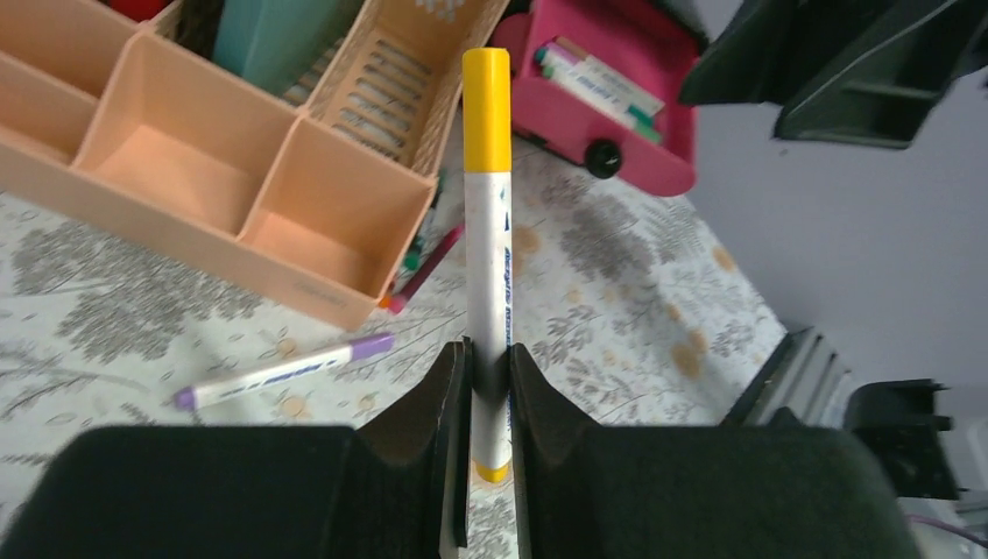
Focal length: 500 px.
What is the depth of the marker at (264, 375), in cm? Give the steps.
Actual size: about 12.3 cm
Edges: (174, 403), (393, 336)
Size in pixels = sqrt((393 - 174)^2 + (403 - 336)^2) = 229 px
Distance = focal length * actual size / size in pixels = 500 * 12.3 / 229 = 26.9 cm
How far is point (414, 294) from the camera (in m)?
0.362
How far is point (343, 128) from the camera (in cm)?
40.3
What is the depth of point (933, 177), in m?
0.569
